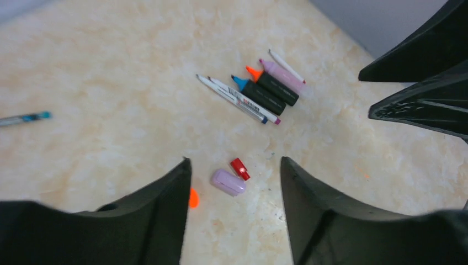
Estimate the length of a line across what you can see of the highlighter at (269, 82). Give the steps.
Real span ~ 9.9 cm
Opposite edges: (246, 67), (296, 101)
Span in pixels = sqrt((296 - 246)**2 + (101 - 67)**2) = 60 px
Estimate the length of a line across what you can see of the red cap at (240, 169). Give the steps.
Real span ~ 3.2 cm
Opposite edges: (233, 160), (247, 179)
Span in pixels = sqrt((247 - 233)**2 + (179 - 160)**2) = 24 px
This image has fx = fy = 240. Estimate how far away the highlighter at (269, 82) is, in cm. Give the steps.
Depth = focal length * real span / span in pixels = 240 * 9.9 / 60 = 39.6 cm
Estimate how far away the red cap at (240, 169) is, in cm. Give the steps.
Depth = focal length * real span / span in pixels = 240 * 3.2 / 24 = 32.0 cm
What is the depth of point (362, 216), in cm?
6.0
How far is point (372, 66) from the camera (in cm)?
24.0
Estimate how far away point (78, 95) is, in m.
0.336
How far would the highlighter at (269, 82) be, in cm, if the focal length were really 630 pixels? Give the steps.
Depth = focal length * real span / span in pixels = 630 * 9.9 / 60 = 104.0 cm
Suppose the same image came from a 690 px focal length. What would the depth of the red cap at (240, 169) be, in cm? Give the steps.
Depth = focal length * real span / span in pixels = 690 * 3.2 / 24 = 92.0 cm
